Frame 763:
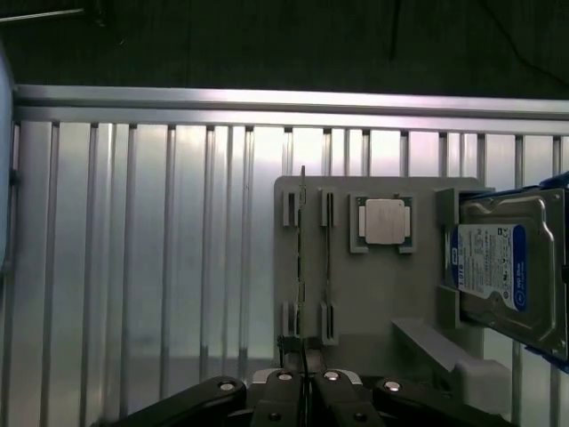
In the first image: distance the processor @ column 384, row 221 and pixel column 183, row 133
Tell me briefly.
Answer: Straight line: 8.6 in.
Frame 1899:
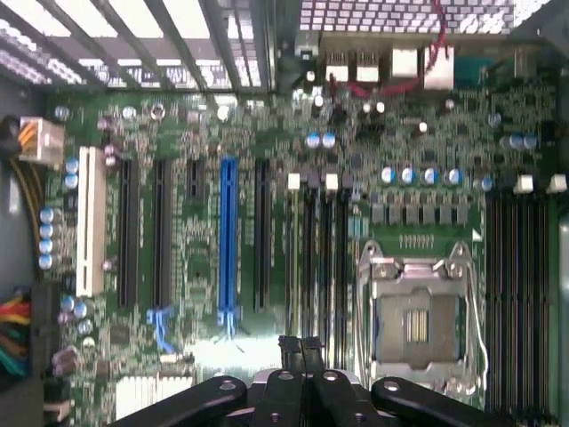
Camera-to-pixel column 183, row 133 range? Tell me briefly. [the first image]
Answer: Depth: 14.1 in.
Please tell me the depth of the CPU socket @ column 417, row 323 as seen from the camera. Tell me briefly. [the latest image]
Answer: 8.4 in.
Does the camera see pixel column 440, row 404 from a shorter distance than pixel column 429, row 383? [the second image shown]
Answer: Yes
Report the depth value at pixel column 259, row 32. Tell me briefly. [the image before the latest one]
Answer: 47.8 in.
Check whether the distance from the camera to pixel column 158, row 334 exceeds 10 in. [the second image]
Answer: No
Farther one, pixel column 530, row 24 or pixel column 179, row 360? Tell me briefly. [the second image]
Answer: The more distant is pixel column 179, row 360.
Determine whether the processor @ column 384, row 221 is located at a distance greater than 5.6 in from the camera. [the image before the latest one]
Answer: Yes
